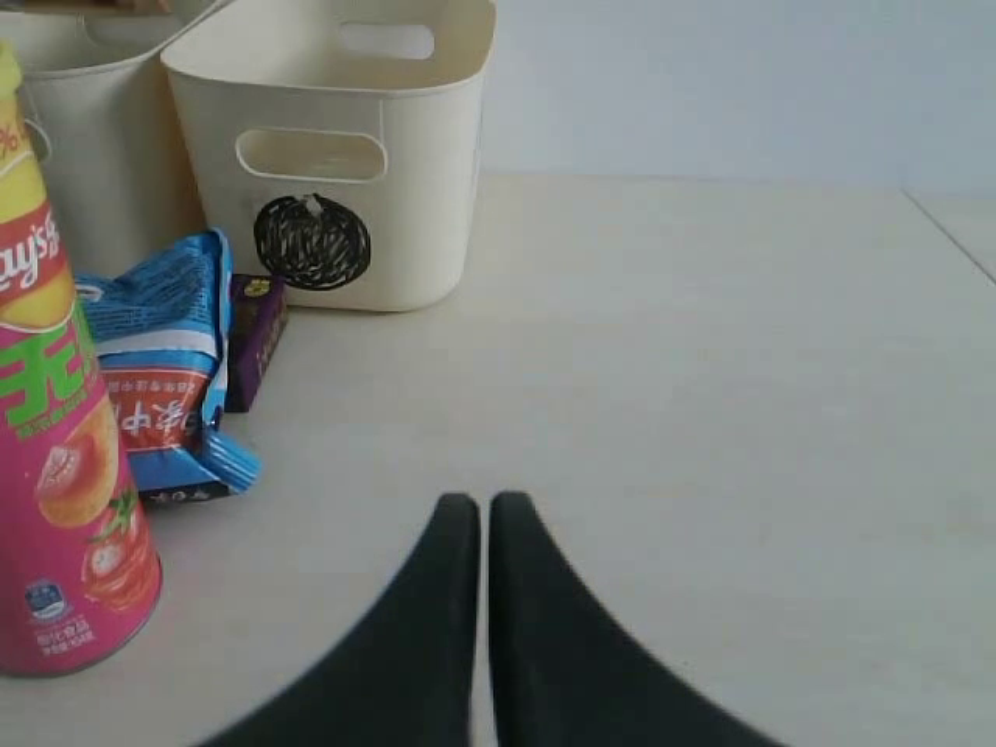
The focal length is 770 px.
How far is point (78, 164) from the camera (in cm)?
41.9
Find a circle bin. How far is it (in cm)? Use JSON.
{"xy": [330, 112], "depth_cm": 38.9}
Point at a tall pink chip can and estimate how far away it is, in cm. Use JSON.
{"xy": [81, 576], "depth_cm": 25.8}
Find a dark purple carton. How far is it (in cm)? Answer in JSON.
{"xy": [257, 296], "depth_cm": 43.2}
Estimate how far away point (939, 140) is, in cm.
63.2
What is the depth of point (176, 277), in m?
0.35
